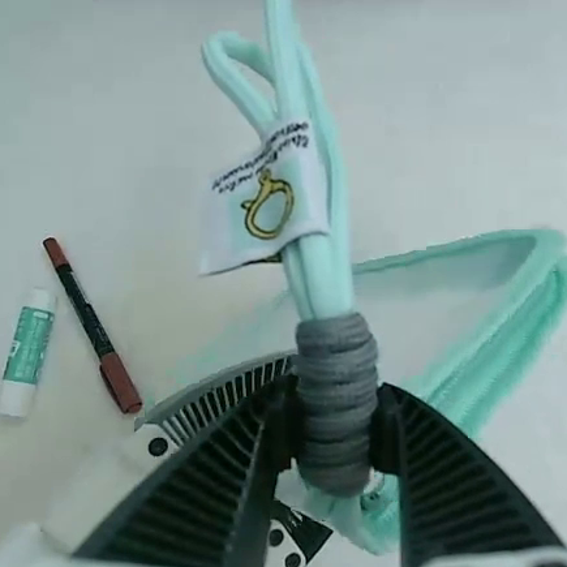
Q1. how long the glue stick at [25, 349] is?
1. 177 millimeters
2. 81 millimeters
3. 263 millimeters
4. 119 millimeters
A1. 2.

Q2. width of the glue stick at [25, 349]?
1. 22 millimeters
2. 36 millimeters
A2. 1.

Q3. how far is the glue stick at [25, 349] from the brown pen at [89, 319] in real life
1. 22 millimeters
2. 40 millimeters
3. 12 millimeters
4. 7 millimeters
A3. 2.

